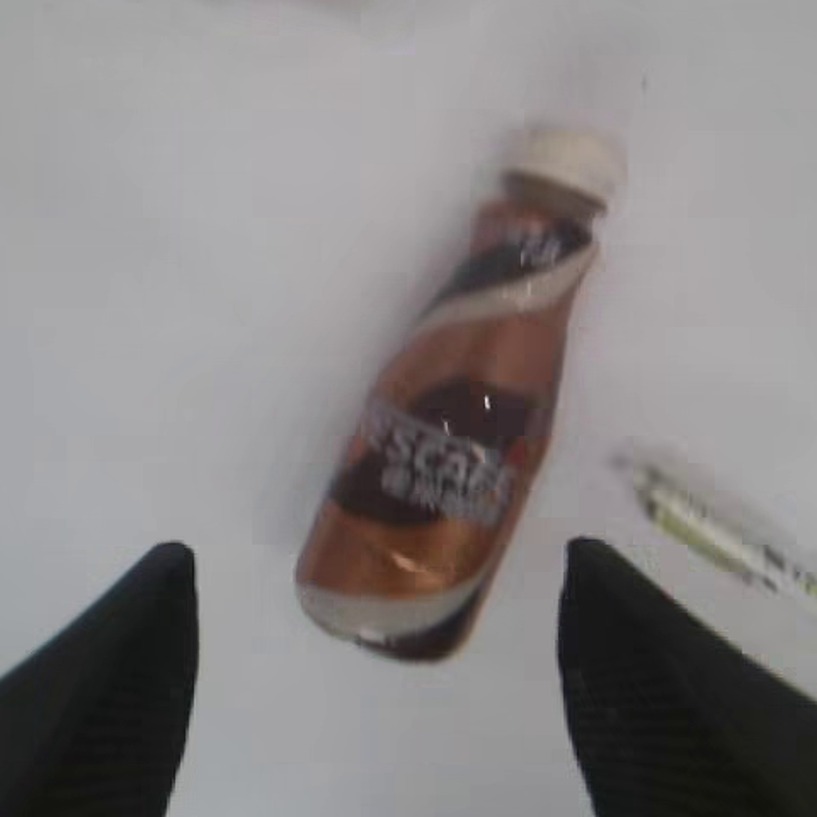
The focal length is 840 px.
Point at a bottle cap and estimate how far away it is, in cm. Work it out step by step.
Pixel: (582, 160)
Opposite edges: (519, 139), (625, 176)
Span in the image = sqrt((625 - 519)^2 + (176 - 139)^2) = 112 px
Physical span ≈ 3.3 cm
Distance from the camera = focal length * physical span / span in the image = 840 * 3.3 / 112 = 24.8 cm
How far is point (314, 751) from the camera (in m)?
0.307
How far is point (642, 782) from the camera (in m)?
0.089
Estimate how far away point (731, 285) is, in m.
0.276
